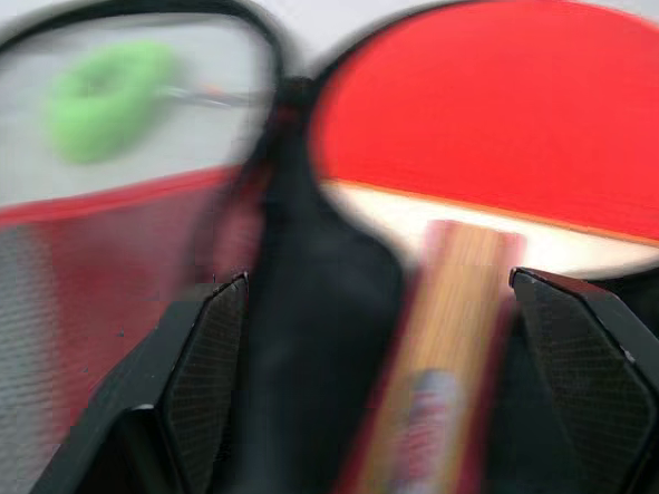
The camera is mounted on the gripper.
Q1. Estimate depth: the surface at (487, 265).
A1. Approximately 14.9 centimeters.

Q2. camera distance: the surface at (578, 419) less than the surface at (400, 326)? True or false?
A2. true

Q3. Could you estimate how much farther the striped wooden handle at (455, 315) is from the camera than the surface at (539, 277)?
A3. The striped wooden handle at (455, 315) is 4.3 centimeters farther back.

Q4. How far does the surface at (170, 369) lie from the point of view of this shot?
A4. Roughly 6.5 centimeters from the viewpoint.

